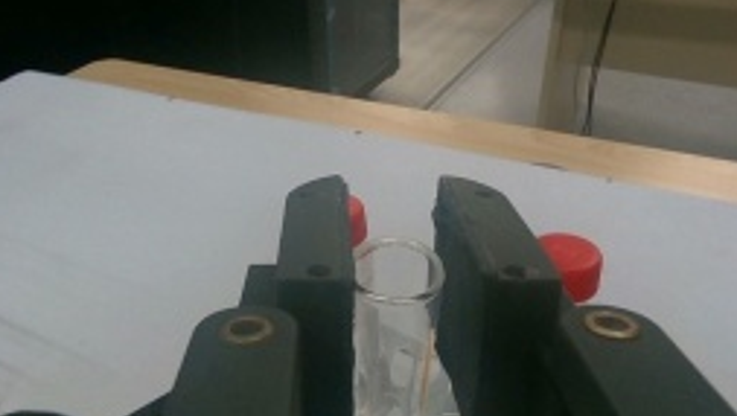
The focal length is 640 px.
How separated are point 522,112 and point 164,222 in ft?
6.330

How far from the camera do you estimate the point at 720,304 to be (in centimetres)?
35.6

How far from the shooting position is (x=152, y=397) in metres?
0.306

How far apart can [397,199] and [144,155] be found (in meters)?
0.218

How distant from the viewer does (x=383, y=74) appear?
2.238 metres

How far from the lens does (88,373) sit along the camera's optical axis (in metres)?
0.319

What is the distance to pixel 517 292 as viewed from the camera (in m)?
0.080

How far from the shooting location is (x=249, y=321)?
75 mm

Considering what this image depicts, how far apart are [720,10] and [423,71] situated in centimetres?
125.4

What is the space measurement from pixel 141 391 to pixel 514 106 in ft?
6.826

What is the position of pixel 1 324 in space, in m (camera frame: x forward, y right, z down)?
(0.351, -0.210, 0.067)

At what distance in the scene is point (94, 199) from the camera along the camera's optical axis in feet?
1.512

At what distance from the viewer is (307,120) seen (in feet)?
1.970

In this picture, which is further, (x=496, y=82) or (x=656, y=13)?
(x=496, y=82)

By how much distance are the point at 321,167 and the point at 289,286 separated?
418 millimetres

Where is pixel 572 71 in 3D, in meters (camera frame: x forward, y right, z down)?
(1.619, 0.508, -0.341)

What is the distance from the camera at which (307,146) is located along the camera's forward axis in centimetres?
52.3

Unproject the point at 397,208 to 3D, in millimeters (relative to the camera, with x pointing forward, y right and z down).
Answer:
(443, 20, 0)

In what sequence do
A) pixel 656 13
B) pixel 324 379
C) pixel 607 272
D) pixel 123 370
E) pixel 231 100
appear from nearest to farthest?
pixel 324 379, pixel 123 370, pixel 607 272, pixel 231 100, pixel 656 13

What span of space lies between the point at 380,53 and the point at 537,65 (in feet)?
2.450

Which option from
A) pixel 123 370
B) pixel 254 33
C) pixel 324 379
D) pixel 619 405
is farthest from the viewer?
pixel 254 33

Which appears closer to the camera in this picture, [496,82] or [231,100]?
[231,100]

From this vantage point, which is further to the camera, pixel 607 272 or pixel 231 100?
pixel 231 100
